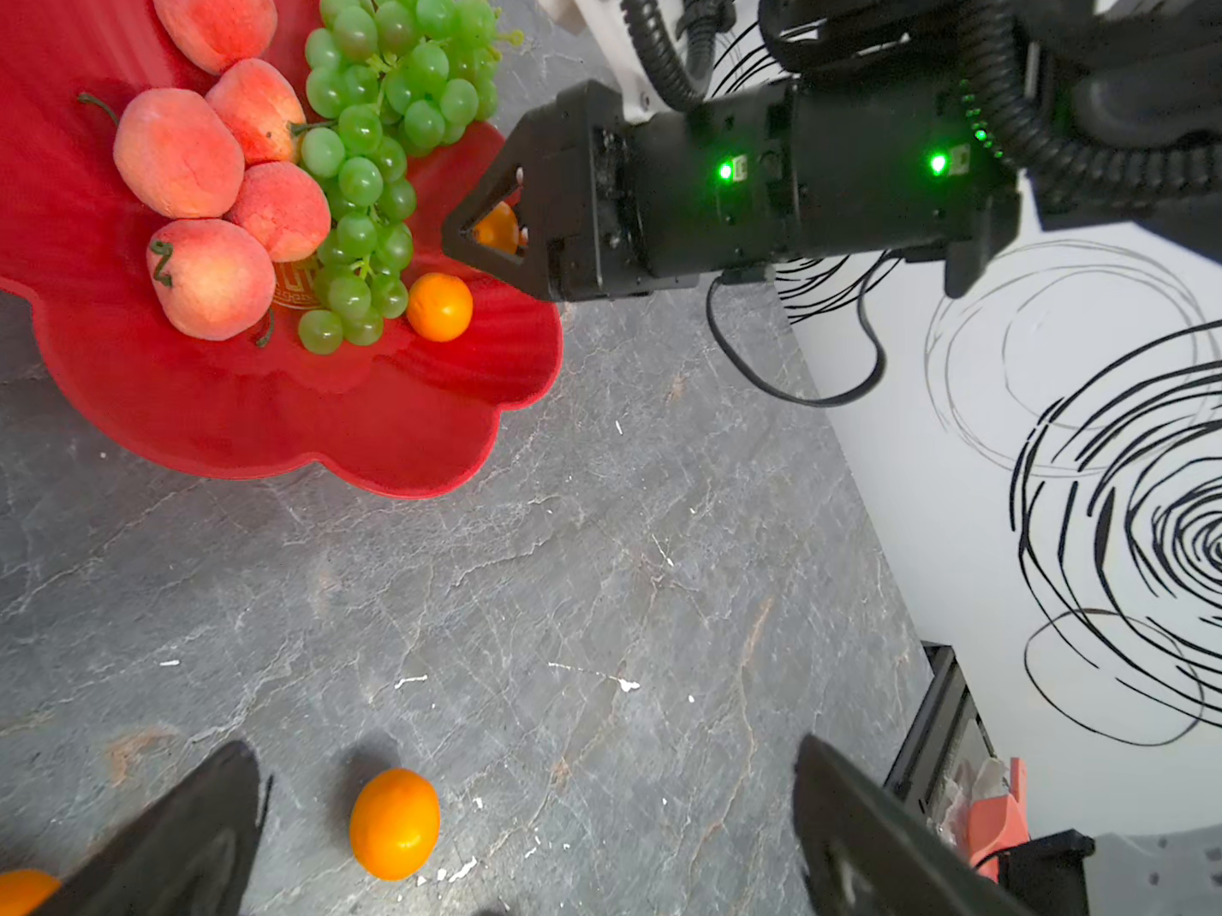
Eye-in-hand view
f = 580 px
Query: need width of the loose tangerine
[inches] Number only.
Result: 1.3
Query: Find the distance between the red scalloped fruit bowl and the camera. [inches] Number only.
Result: 8.8
